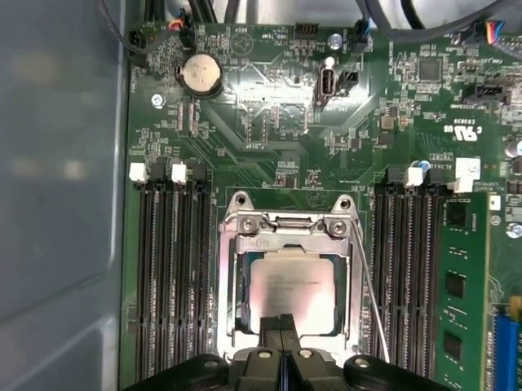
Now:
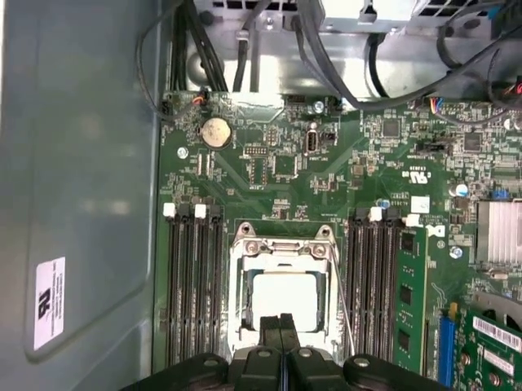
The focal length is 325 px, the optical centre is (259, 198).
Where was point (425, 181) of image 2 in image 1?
[474, 138]
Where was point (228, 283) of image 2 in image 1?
[218, 272]
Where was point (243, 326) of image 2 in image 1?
[237, 327]
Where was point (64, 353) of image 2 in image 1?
out of view
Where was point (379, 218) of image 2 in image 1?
[419, 182]
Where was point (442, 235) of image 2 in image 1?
[497, 207]
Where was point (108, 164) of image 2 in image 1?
[31, 85]
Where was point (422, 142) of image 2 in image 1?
[471, 86]
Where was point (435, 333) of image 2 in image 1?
[489, 336]
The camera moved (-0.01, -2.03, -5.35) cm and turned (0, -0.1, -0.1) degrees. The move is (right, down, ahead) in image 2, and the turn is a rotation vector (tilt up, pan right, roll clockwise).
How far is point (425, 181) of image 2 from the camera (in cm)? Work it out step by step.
Match in image 1: (474, 138)
Lens distortion: small
Corrected for the turn = (474, 138) rotated by (0, 0.1, 0.1) degrees = (475, 138)
Shift in x = 475 − 425 = 50 px
Pixels from centre = 475 − 259 = 216 px
Depth = (focal length × move right − pixels from centre × move ahead) / shift = (325 × (-0.01) − 216 × (-5.35)) / 50 = (-3.25 − (-1155.6)) / 50 = 1152.35 / 50 = 23.0 cm
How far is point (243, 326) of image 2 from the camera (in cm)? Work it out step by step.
Match in image 1: (237, 327)
Lens distortion: small
Corrected for the turn = (237, 327) rotated by (0, 0.1, 0.1) degrees = (237, 327)
Shift in x = 237 − 243 = -6 px, too small to triangulate
Depth by eye ≈ 22.0 cm
